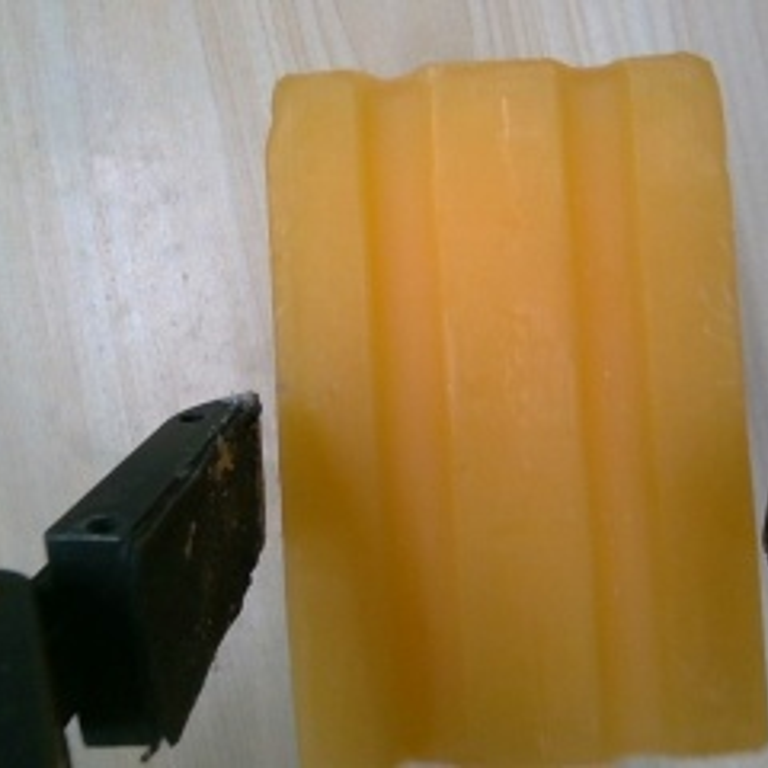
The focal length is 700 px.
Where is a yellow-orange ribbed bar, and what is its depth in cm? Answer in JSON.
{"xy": [513, 398], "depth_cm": 10.4}
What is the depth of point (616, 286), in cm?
10.6
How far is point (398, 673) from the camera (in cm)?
10.4
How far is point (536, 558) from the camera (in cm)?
10.3
